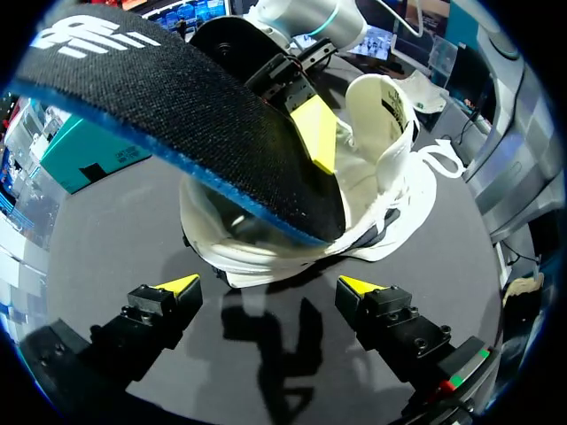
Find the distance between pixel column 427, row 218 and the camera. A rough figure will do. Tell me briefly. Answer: Pixel column 427, row 218 lies at roughly 21 centimetres from the camera.
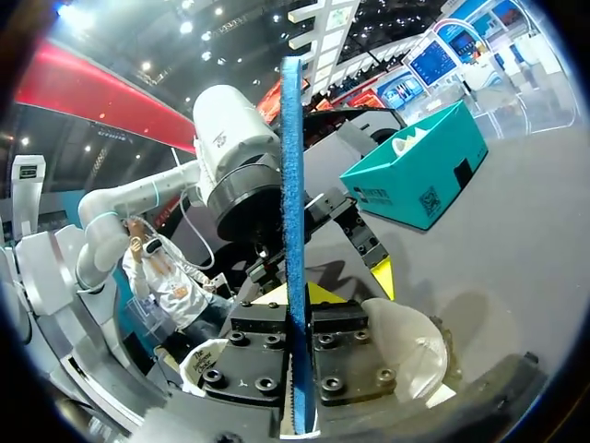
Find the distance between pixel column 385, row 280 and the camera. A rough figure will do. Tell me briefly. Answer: Pixel column 385, row 280 lies at roughly 14 centimetres from the camera.
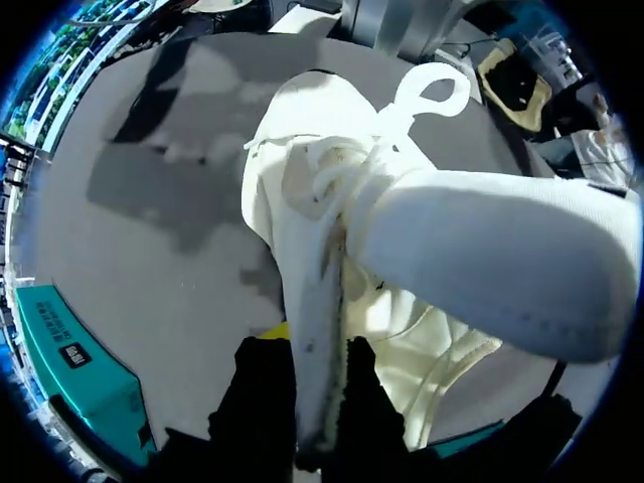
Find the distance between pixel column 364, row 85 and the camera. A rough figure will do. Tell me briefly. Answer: Pixel column 364, row 85 lies at roughly 22 centimetres from the camera.
